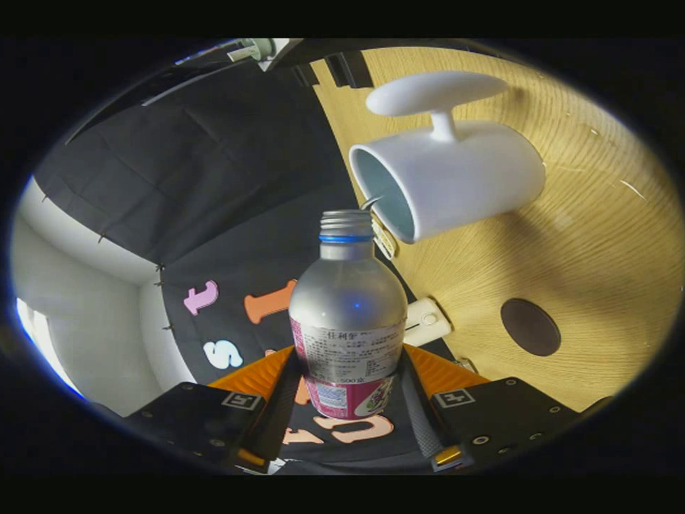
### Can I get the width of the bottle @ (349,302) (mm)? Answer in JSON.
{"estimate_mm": 54}

